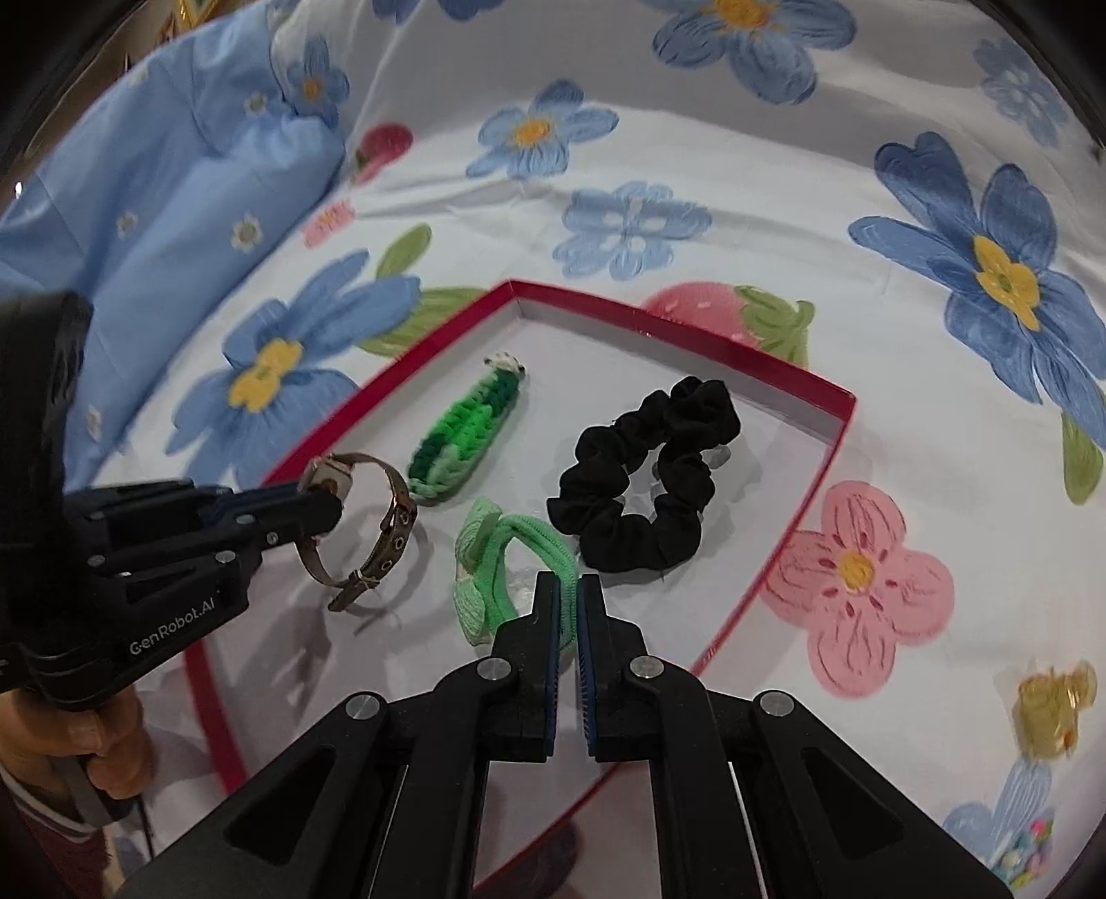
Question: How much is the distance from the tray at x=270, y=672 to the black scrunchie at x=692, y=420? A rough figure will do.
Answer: 9 inches.

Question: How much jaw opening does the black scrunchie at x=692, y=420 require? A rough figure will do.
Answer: 2 inches.

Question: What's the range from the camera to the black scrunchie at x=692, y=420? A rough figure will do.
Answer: 6 inches.

